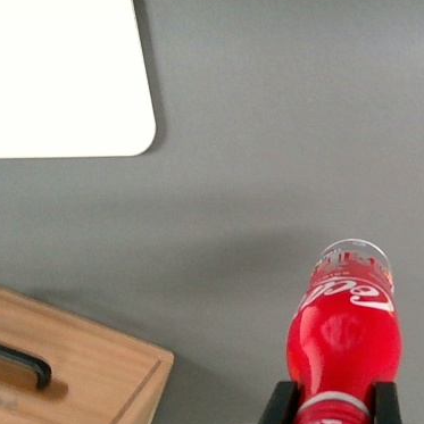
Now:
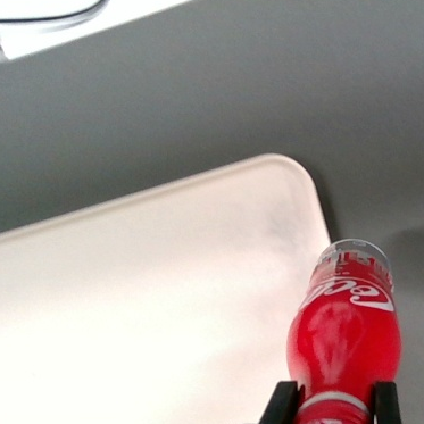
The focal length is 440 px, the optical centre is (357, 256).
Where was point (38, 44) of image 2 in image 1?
out of view
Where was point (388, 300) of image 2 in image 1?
moved
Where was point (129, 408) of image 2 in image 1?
out of view
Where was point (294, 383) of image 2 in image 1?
on the gripper
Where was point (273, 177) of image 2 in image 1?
out of view
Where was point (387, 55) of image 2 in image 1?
out of view
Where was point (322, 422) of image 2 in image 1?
moved
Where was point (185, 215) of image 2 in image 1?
out of view
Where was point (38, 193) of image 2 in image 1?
out of view
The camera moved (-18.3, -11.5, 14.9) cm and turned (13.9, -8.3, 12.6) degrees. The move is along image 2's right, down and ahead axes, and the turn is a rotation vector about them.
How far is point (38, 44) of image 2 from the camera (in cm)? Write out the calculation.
Match in image 1: out of view, so can't triangulate
Depth by eye ≈ 36.0 cm
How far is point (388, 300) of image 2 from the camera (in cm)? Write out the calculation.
Match in image 1: it moved, so can't triangulate
Depth by eye ≈ 19.6 cm
